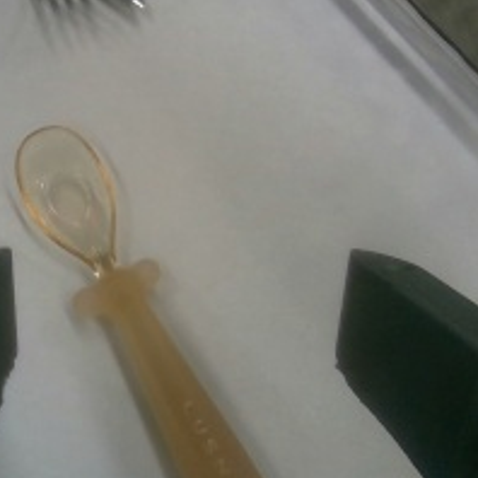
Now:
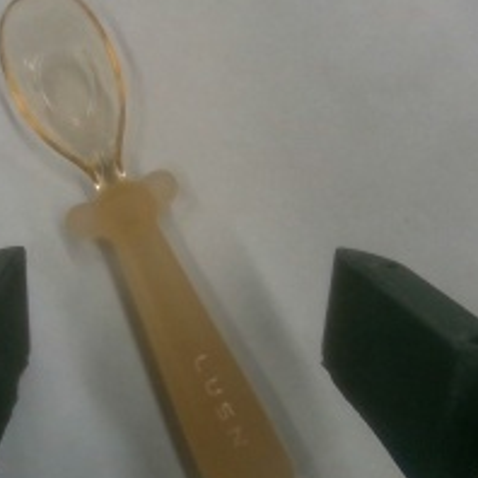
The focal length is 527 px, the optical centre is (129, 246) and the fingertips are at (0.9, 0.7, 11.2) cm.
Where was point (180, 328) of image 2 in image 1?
[169, 382]
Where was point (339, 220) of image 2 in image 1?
[292, 292]
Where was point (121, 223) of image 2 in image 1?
[117, 301]
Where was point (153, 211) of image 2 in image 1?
[141, 290]
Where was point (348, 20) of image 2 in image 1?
[285, 139]
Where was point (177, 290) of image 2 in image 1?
[165, 351]
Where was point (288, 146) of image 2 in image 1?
[247, 236]
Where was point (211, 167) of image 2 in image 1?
[187, 255]
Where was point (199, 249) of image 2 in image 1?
[182, 321]
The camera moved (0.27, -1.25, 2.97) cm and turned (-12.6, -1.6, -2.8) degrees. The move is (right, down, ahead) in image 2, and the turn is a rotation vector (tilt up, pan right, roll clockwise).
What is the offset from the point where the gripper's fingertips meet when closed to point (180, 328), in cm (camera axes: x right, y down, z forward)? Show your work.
In image 1: (169, 382)
Lens distortion: small
Without the rotation = (169, 382) rotated by (12.6, 1.6, 2.8) degrees = (179, 265)
Disparity in y = 265 − 328 = -63 px
Pixels from centre = 265 − 246 = 19 px
Depth = (focal length × move down − pixels from centre × move ahead) / disparity = (527 × (-1.25) − 19 × 2.97) / (-63) = (-658.75 − 56.43) / (-63) = -715.18 / (-63) = 11.4 cm
Right of the camera = (x − centre x) × depth / focal length = (180 − 129) × 11.4 / 527 = 1.1 cm
Down from the camera = (y − centre y) × depth / focal length = (328 − 246) × 11.4 / 527 = 1.8 cm
Offset = (right, down, depth) − fingertips = (1.1, 1.8, 11.4) − (0.9, 0.7, 11.2) = (0.2, 1.1, 0.2) cm
If I closed now, would that point be between the fingertips? maybe
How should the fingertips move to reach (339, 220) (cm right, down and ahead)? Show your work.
In image 1: (292, 292)
Lens distortion: small
Without the rotation = (292, 292) rotated by (12.6, 1.6, 2.8) degrees = (309, 184)
Disparity in y = 184 − 220 = -36 px
Pixels from centre = 184 − 246 = -62 px
Depth = (focal length × move down − pixels from centre × move ahead) / disparity = (527 × (-1.25) − (-62) × 2.97) / (-36) = (-658.75 − (-184.14)) / (-36) = -474.61 / (-36) = 13.2 cm
Right of the camera = (x − centre x) × depth / focal length = (339 − 129) × 13.2 / 527 = 5.3 cm
Down from the camera = (y − centre y) × depth / focal length = (220 − 246) × 13.2 / 527 = -0.7 cm
Offset = (right, down, depth) − fingertips = (5.3, -0.7, 13.2) − (0.9, 0.7, 11.2) = (4.4, -1.4, 2.0) cm
If I closed now, would that point be between the fingertips? no
